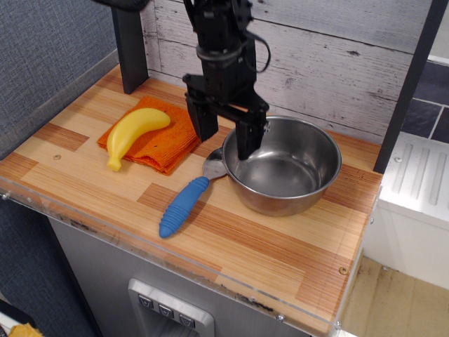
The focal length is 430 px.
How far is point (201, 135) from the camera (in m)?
0.45
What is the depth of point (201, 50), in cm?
36.7
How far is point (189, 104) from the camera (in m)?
0.43
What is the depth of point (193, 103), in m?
0.42
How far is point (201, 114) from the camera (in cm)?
43.5
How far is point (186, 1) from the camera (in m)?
0.35
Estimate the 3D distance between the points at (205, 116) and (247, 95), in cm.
6.6
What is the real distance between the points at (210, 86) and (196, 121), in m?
0.05
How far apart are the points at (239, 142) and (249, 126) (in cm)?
2.4
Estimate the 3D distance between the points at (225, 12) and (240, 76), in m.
0.07
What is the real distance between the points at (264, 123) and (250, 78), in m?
0.05
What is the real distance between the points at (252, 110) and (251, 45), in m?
0.06
